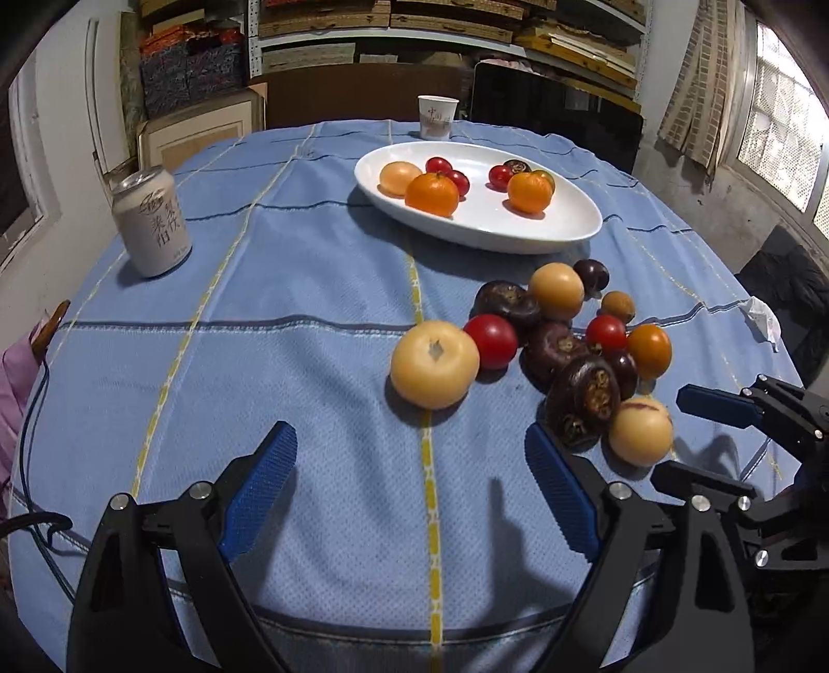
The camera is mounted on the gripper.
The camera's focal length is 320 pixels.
How wide is the pale yellow round fruit seen at [436, 361] from the gripper's point of view?
Answer:
approximately 0.040 m
When you look at this picture and think about how far things are from the camera, which would you say is nearer, the pale yellow round fruit seen at [436, 361] or the paper cup seen at [436, 108]?
Answer:
the pale yellow round fruit
Which one is more distant from the lens: the white plate seen at [554, 228] or the drink can seen at [148, 216]?
Answer:
the white plate
